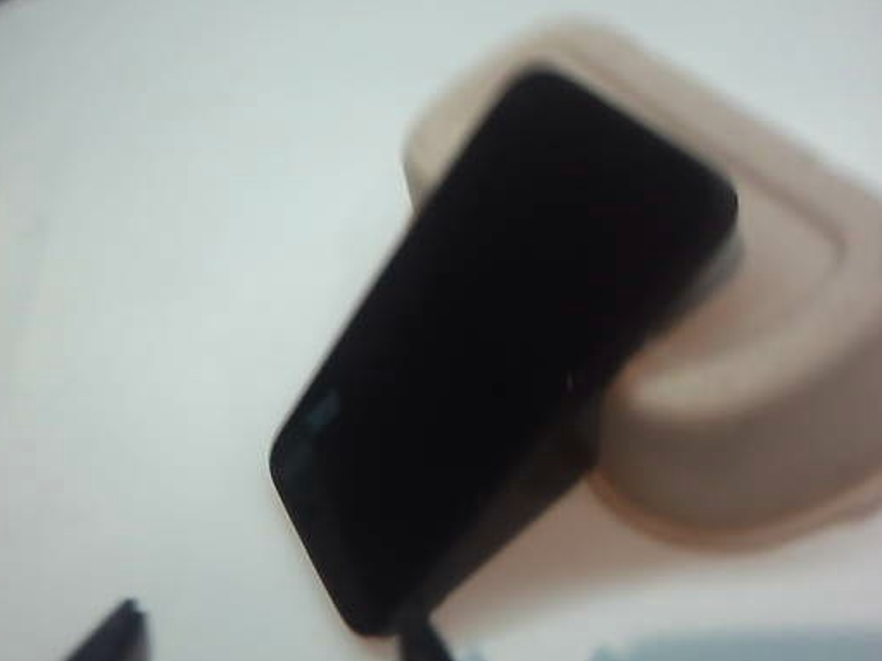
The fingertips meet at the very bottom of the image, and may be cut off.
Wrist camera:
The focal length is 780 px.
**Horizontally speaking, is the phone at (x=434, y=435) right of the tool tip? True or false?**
true

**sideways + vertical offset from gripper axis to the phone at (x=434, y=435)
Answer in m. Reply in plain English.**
To center the phone at (x=434, y=435) on the tool axis, the gripper moves 0.030 m right and 0.060 m down.

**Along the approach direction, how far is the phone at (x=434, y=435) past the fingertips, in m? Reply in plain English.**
The forward offset of the phone at (x=434, y=435) from the gripper's fingertips along the approach axis is 0.111 m.

